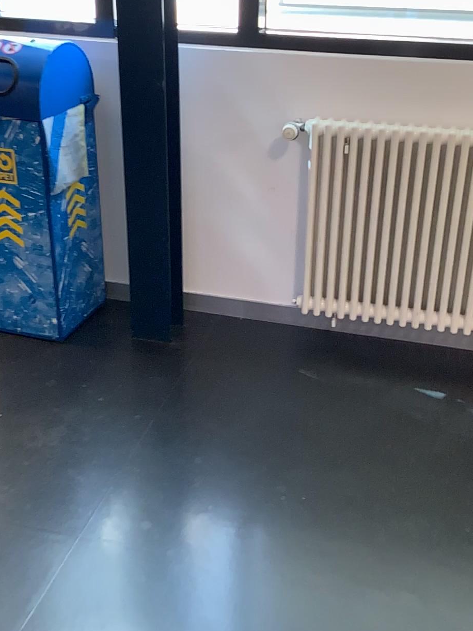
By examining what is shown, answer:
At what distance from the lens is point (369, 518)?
2.29m

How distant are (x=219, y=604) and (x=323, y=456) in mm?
649

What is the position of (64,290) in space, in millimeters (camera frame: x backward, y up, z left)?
(-3159, 96, 659)

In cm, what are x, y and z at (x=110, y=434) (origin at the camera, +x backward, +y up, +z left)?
(-261, -37, 39)

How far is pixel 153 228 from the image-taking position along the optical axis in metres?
2.93

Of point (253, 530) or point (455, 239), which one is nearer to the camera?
point (253, 530)

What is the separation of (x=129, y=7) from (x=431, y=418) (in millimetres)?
1644

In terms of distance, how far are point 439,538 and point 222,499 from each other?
60 centimetres

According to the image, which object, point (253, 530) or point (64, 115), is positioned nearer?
point (253, 530)

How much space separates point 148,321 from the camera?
10.1ft

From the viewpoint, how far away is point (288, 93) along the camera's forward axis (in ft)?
9.38

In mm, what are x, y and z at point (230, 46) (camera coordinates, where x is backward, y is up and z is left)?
(-2851, 946, 21)

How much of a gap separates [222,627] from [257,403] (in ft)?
3.08

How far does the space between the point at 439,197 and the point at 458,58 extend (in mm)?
468

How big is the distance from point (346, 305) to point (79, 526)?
4.40 feet

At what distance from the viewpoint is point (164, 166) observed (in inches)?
112

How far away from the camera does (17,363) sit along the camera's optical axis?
117 inches

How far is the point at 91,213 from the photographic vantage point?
3165 mm

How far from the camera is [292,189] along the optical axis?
3.00m

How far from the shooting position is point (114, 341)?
313cm
